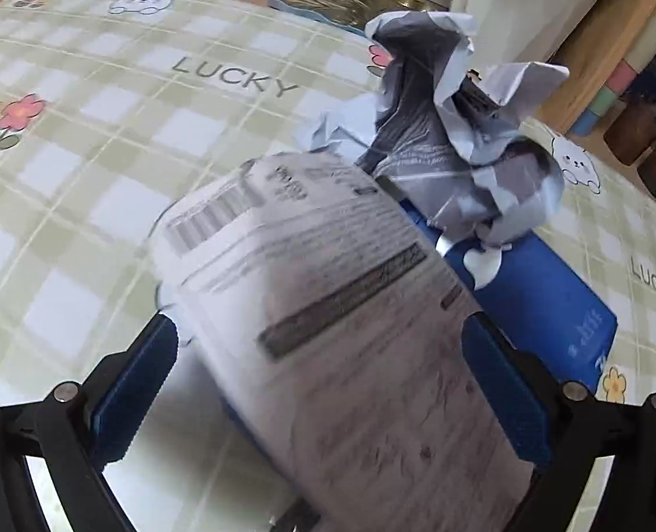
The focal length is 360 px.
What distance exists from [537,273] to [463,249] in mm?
38

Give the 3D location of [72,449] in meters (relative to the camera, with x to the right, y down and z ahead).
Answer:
(-0.048, 0.038, 0.049)

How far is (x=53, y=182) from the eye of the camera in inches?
5.92

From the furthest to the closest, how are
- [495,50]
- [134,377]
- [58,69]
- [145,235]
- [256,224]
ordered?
[495,50]
[58,69]
[145,235]
[256,224]
[134,377]

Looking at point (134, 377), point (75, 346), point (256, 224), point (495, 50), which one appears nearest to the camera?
point (134, 377)

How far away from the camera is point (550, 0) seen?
0.729 feet

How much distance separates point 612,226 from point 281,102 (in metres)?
0.305

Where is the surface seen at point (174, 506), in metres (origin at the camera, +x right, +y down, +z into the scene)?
(-0.058, 0.097, 0.107)

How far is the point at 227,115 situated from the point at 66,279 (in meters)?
0.134

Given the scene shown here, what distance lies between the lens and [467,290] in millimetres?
148

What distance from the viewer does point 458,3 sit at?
302 millimetres

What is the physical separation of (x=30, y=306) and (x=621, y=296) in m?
0.380

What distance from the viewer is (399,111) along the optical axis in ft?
0.439

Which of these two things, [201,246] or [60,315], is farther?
[60,315]

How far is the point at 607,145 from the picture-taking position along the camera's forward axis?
38.5cm

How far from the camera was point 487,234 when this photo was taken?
0.144 metres

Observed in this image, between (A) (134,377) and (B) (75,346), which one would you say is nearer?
(A) (134,377)

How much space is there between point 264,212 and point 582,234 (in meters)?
0.253

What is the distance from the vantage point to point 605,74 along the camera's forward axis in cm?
24.8

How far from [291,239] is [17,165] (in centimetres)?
18.7

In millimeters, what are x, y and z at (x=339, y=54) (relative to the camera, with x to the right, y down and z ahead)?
(10, -174, 257)

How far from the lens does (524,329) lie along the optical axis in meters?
0.144

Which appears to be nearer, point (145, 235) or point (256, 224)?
point (256, 224)
